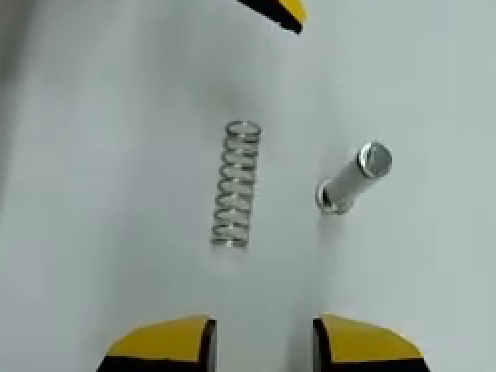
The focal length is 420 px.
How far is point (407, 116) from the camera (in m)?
0.196
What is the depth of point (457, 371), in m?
0.153
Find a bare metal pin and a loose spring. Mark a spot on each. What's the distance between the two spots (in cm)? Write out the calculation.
Bare metal pin: pixel (351, 178), depth: about 13.4 cm
Loose spring: pixel (238, 186), depth: about 18.1 cm
Difference in the image plane: about 3.9 cm
Depth difference = 18.1 - 13.4 = 4.7 cm
Total distance = sqrt(difference in the image plane^2 + depth difference^2) = sqrt(3.9^2 + 4.7^2) = 6.1 cm
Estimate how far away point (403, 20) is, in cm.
21.8
